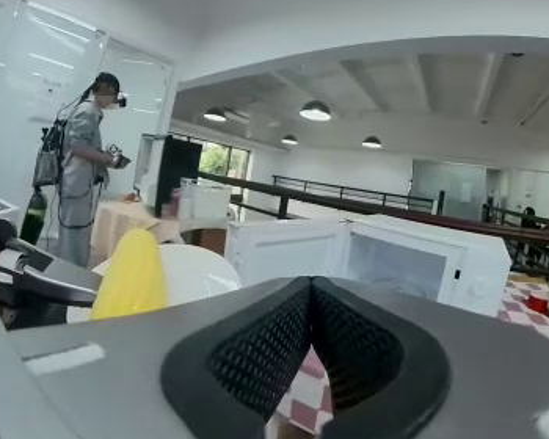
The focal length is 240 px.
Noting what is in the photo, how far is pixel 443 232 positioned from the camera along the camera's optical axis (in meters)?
0.59

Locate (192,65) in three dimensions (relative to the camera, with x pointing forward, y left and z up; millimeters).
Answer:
(2778, 1223, 2049)

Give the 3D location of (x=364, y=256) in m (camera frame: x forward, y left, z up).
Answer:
(0.679, -0.260, -0.116)

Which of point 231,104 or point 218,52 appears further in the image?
point 231,104

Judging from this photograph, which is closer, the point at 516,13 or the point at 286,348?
the point at 286,348

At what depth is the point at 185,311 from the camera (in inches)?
3.33

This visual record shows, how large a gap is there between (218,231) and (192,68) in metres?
2.53

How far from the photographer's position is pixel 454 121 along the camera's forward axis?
4.07 metres

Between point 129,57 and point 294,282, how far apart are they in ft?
11.85

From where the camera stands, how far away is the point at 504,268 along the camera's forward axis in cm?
37.4

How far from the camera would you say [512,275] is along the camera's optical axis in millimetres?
924

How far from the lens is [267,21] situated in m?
1.91

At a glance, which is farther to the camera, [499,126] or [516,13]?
[499,126]

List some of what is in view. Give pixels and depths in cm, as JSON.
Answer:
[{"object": "microwave", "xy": [377, 257], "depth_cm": 64.9}]

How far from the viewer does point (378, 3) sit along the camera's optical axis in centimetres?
119.4

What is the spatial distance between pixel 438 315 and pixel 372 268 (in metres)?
0.65

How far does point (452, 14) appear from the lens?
896 millimetres

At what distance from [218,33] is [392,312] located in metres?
3.44
